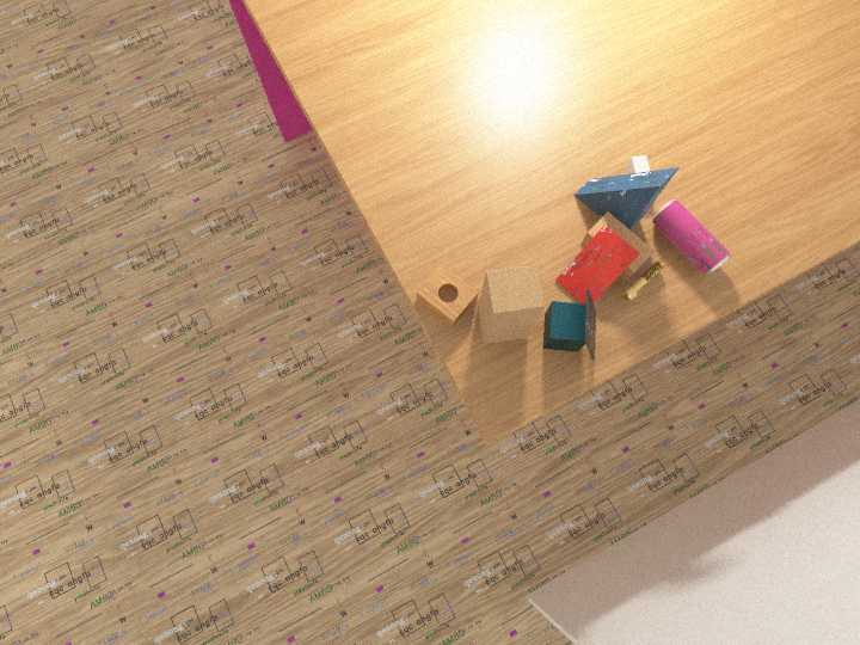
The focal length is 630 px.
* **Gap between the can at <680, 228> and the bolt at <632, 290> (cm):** 4.0
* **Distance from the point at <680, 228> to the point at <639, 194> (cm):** 12.7
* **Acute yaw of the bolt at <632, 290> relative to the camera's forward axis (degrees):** 48
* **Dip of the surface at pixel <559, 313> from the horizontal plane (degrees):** 0
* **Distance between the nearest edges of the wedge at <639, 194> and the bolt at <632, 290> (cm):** 6.8
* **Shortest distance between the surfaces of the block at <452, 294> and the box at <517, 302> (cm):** 1.0
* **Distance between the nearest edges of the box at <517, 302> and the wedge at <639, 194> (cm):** 21.2
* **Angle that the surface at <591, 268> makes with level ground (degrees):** 31
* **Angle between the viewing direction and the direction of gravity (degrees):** 17
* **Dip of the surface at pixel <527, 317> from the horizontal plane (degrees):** 90
